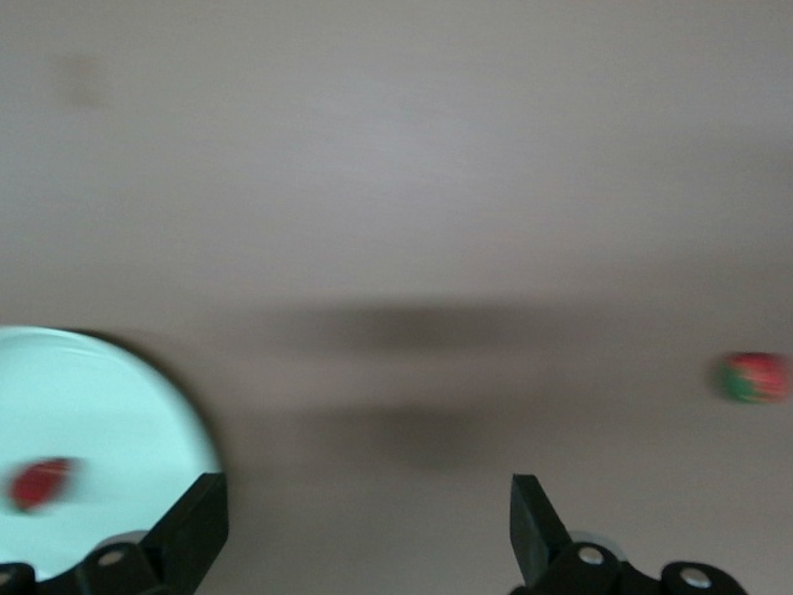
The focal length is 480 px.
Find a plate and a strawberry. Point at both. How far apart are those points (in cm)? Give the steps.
Plate: at (88, 409), depth ≈ 30.3 cm
Strawberry: at (753, 376), depth ≈ 29.7 cm
Gap in the image plane ≈ 41.9 cm
Depth gap = 30.3 − 29.7 = 0.6 cm
Total distance = √(gap in the image plane² + depth gap²) = √(41.9² + 0.6²) = 41.9 cm
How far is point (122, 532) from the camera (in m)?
0.314
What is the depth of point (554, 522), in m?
0.119
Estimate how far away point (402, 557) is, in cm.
31.8
